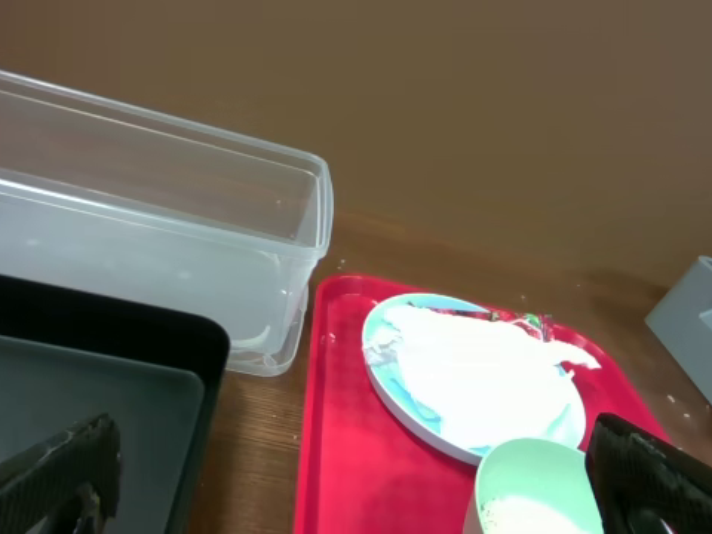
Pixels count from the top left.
I'd like the distance from the camera to the point at (657, 137).
57.7cm.

Say the depth of the point at (251, 116).
56.8cm or so.

Give me the difference in range between the point at (438, 37) and the point at (198, 456), the first being farther.
Estimated 27.4cm.

Would you say the point at (37, 155) or the point at (211, 355) is farther from the camera?
The point at (37, 155).

depth of the point at (109, 226)
The point at (109, 226) sits about 27.7cm away.

